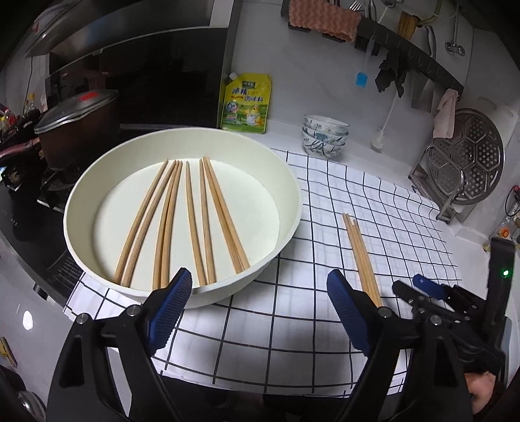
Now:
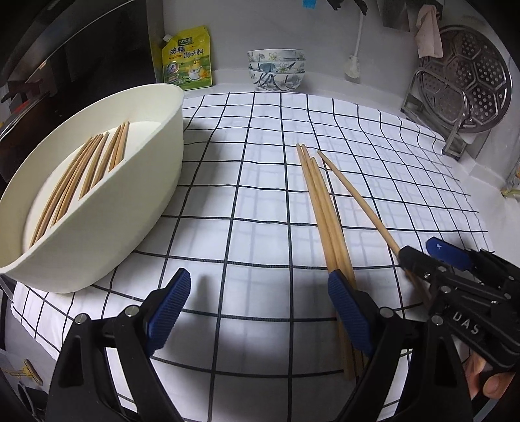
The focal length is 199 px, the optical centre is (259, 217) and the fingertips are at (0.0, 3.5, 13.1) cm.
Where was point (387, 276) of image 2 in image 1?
[391, 303]
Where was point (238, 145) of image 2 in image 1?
[305, 207]
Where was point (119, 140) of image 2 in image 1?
[210, 177]
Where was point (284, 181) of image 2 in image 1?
[339, 241]
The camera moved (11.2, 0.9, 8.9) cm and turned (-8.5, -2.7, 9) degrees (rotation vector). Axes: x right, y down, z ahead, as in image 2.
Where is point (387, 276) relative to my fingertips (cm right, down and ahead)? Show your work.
In image 1: (391, 303)
Lens distortion: too large to triangulate
Depth ≈ 13.7 cm
Right of the camera ≈ 10.7 cm
Down from the camera ≈ 4.9 cm
From the fingertips = (right, down, depth) − fingertips = (10.7, 4.9, 13.7) − (0.0, 3.5, 13.1) = (10.7, 1.4, 0.6) cm
Is that point where the fingertips would close? no
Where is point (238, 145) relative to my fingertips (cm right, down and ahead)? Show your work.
In image 1: (305, 207)
Lens distortion: small
Without the rotation = (305, 207) rotated by (8.5, 2.7, -9) degrees = (312, 169)
Shift in x = 312 − 238 = 74 px
Pixels from centre = 312 − 259 = 53 px
Depth = (focal length × move right − pixels from centre × move ahead) / shift = (199 × 11.2 − 53 × 8.9) / 74 = (2228.8 − 471.7) / 74 = 1757.1 / 74 = 23.7 cm
Right of the camera ≈ -2.7 cm
Down from the camera ≈ -9.1 cm
From the fingertips = (right, down, depth) − fingertips = (-2.7, -9.1, 23.7) − (0.0, 3.5, 13.1) = (-2.7, -12.6, 10.6) cm
Is that point where the fingertips would close? no
